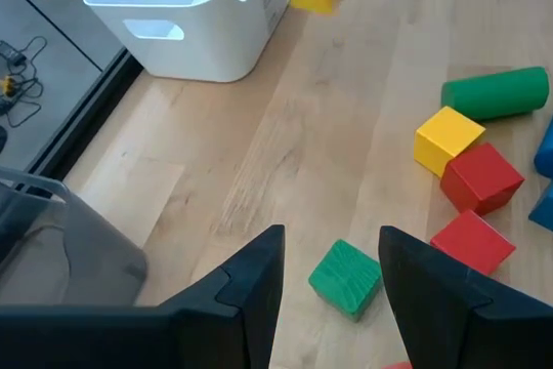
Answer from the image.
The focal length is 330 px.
| claw tip to the green cube at x=345, y=277 distance | 2.7 in |
| claw tip to the green cylinder distance | 7.1 in |
| claw tip to the yellow cube at x=448, y=138 distance | 5.2 in |
